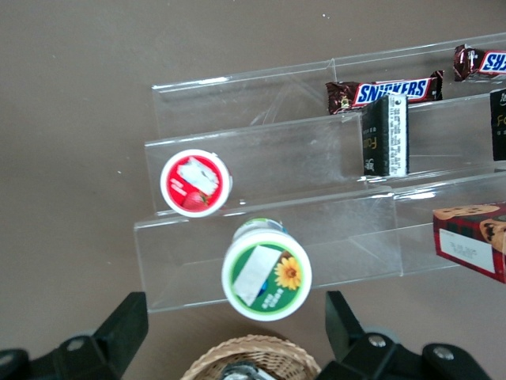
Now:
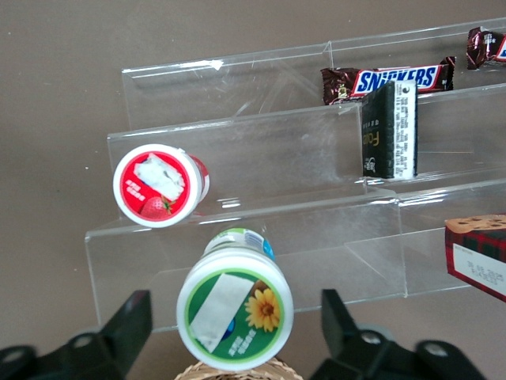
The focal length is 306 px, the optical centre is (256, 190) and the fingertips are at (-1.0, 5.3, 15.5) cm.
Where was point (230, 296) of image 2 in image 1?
[263, 262]
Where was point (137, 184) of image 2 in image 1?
[180, 182]
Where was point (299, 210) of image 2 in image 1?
[310, 203]
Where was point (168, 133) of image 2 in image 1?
[197, 140]
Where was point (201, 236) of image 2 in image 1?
[229, 225]
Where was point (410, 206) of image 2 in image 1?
[404, 199]
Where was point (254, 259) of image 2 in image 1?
[281, 235]
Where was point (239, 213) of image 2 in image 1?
[260, 206]
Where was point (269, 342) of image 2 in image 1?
[293, 298]
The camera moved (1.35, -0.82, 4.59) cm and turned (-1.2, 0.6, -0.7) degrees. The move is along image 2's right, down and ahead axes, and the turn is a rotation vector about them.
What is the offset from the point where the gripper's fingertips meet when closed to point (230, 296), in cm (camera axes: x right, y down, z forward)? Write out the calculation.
In image 1: (263, 262)
Lens distortion: small
Corrected for the turn = (263, 262) rotated by (1.2, -0.6, 0.7) degrees = (259, 255)
Shift in y = 255 - 296 = -41 px
Pixels from centre = 255 - 190 = 65 px
Depth = (focal length * move down - pixels from centre * move ahead) / shift = (306 * (-0.82) - 65 * 4.59) / (-41) = (-250.92 - 298.35) / (-41) = -549.27 / (-41) = 13.4 cm
Right of the camera = (x - centre x) * depth / focal length = (230 - 256) * 13.4 / 306 = -1.1 cm
Down from the camera = (y - centre y) * depth / focal length = (296 - 190) * 13.4 / 306 = 4.6 cm
From the fingertips = (right, down, depth) - fingertips = (-1.1, 4.6, 13.4) - (-1.0, 5.3, 15.5) = (-0.1, -0.7, -2.1) cm
Would closing now pinch that exact spot? yes
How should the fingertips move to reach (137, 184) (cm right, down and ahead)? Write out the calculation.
In image 1: (180, 182)
Lens distortion: small
Corrected for the turn = (180, 182) rotated by (1.2, -0.6, 0.7) degrees = (177, 175)
Shift in x = 177 - 137 = 40 px
Pixels from centre = 177 - 256 = -79 px
Depth = (focal length * move right - pixels from centre * move ahead) / shift = (306 * 1.35 - (-79) * 4.59) / 40 = (413.1 - (-362.61)) / 40 = 775.71 / 40 = 19.4 cm
Right of the camera = (x - centre x) * depth / focal length = (137 - 256) * 19.4 / 306 = -7.5 cm
Down from the camera = (y - centre y) * depth / focal length = (184 - 190) * 19.4 / 306 = -0.4 cm
From the fingertips = (right, down, depth) - fingertips = (-7.5, -0.4, 19.4) - (-1.0, 5.3, 15.5) = (-6.5, -5.7, 3.9) cm
Would closing now pinch that exact spot? no
